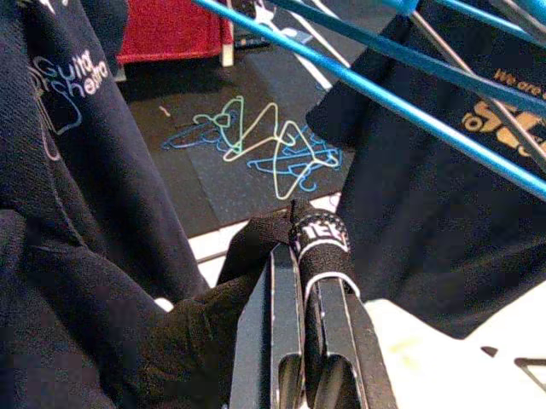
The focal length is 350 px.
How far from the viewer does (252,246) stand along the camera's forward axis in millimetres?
120

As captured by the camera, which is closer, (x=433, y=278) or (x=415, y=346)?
(x=433, y=278)

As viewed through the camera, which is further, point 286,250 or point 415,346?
point 415,346

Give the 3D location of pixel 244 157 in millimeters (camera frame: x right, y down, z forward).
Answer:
(-114, -169, 1262)

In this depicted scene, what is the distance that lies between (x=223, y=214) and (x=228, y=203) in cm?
4.7

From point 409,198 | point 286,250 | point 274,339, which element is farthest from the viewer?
point 409,198

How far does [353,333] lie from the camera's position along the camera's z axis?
0.071m

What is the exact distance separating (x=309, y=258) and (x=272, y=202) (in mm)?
1057

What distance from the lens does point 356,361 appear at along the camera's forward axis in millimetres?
66

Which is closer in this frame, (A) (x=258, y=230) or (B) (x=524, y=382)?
(A) (x=258, y=230)

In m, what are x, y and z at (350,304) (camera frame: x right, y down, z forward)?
(0.017, 0.023, 0.078)

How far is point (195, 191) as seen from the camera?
1.138 m

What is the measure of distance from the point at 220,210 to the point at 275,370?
1054mm

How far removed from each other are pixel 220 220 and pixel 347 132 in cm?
63.2

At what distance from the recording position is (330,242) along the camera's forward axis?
0.097 meters

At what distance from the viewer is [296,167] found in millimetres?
1259

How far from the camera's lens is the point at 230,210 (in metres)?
1.107

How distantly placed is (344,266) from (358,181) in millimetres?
498

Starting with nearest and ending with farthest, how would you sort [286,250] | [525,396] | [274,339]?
[274,339], [286,250], [525,396]

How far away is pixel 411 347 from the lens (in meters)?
0.912

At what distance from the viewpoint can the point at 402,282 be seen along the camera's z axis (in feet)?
2.407

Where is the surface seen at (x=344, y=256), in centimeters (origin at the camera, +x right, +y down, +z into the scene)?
(1.8, 1.4, 9.3)

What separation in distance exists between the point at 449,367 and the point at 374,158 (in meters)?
0.681
